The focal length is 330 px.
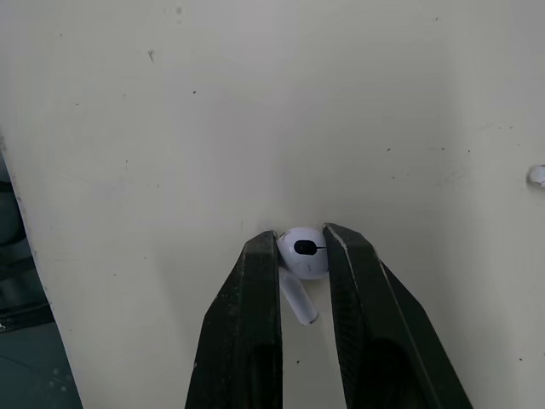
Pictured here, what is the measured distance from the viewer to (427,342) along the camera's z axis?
2.39 inches

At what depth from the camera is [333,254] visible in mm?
86

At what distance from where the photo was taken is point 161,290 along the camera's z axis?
0.357 ft

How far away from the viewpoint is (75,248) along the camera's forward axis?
0.355 ft

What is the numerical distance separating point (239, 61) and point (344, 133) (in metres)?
0.037

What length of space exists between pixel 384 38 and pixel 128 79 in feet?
0.252

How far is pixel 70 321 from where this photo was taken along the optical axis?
0.370 ft

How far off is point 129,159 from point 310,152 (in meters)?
0.056

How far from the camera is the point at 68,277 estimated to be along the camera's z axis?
11.0 centimetres

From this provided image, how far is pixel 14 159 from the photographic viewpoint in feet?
0.341

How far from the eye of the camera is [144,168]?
10.3 cm

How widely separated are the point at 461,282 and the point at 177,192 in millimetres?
94

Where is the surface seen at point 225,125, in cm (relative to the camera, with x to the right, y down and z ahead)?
(-1.5, -2.4, 10.0)

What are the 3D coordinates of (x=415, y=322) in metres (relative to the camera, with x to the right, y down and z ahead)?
(0.027, 0.023, 0.064)

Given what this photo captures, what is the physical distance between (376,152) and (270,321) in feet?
0.200

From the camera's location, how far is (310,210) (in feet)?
0.334

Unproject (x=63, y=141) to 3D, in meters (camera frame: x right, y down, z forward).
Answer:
(-0.067, -0.020, 0.103)

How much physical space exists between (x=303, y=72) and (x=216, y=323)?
7.2cm
